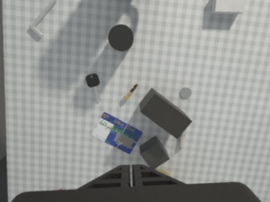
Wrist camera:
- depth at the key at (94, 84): 0.414 m
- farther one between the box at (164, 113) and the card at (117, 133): the card
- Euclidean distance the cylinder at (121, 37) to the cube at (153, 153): 0.208 m
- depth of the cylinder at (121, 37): 0.338 m
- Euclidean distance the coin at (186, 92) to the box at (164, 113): 0.083 m
